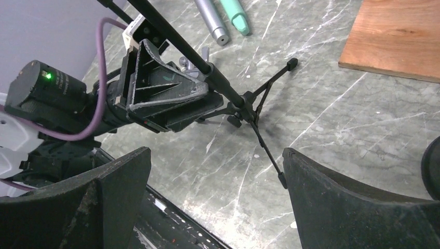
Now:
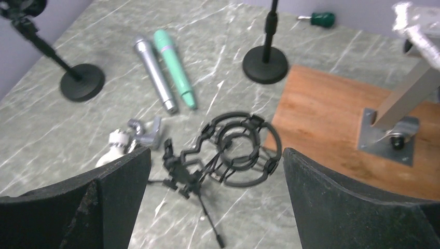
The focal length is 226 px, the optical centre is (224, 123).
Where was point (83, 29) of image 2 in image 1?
out of view
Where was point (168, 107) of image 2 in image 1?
[218, 36]
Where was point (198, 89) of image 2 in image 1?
[253, 12]
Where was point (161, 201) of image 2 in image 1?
[212, 138]
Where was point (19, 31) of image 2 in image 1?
out of view
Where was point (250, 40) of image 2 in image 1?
out of view
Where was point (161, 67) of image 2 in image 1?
[212, 0]
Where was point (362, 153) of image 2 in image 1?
out of view
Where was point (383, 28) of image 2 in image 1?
out of view
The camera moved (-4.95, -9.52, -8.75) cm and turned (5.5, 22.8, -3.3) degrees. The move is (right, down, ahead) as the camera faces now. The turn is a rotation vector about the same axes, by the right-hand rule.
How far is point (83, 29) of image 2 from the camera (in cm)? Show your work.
Match in image 1: out of view, so can't triangulate
Depth by eye ~ 65.0 cm
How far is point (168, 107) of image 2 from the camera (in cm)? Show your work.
Match in image 1: (218, 36)
Lens distortion: small
Corrected for the turn = (218, 36) rotated by (-5.5, -22.8, 3.3) degrees = (129, 51)
Disparity in y = 51 - 107 = -56 px
Pixels from centre = 51 - 123 = -72 px
Depth = (focal length * move down - pixels from centre * move ahead) / disparity = (226 * (-9.52) - (-72) * (-8.75)) / (-56) = (-2151.52 - 630) / (-56) = -2781.52 / (-56) = 49.7 cm
